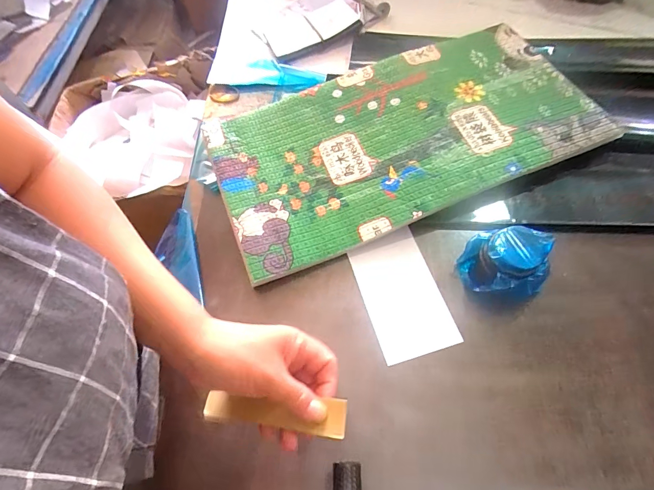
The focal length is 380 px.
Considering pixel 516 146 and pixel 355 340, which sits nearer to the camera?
pixel 355 340

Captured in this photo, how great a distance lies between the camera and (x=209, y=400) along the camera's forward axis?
1.092 ft

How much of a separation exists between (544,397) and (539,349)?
4.5cm

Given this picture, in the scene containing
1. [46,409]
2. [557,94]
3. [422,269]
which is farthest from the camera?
[557,94]

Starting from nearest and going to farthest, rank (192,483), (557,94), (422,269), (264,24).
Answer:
(192,483) < (422,269) < (557,94) < (264,24)

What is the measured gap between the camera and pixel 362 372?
14.60 inches

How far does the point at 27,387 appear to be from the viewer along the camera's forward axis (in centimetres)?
15.8

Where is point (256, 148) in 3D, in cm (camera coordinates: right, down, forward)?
(-9.5, -12.9, 50.8)

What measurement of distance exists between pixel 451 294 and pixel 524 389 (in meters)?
0.111

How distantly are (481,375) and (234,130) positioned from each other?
0.428m

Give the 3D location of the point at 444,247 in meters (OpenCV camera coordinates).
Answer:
(0.137, 0.003, 0.440)

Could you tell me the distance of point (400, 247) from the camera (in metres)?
0.441

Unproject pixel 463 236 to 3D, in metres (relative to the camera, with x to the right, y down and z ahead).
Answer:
(0.160, -0.010, 0.445)

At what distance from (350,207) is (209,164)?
0.656 ft

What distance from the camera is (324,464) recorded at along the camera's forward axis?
1.104 ft

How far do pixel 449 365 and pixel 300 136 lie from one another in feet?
1.120

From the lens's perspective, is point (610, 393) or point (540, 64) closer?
point (610, 393)

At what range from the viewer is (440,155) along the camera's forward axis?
46.8 cm

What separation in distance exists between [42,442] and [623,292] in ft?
1.610

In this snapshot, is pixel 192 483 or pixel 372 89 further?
pixel 372 89

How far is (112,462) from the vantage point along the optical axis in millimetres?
198

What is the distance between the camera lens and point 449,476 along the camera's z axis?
1.074 ft

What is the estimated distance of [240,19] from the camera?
1.051 m
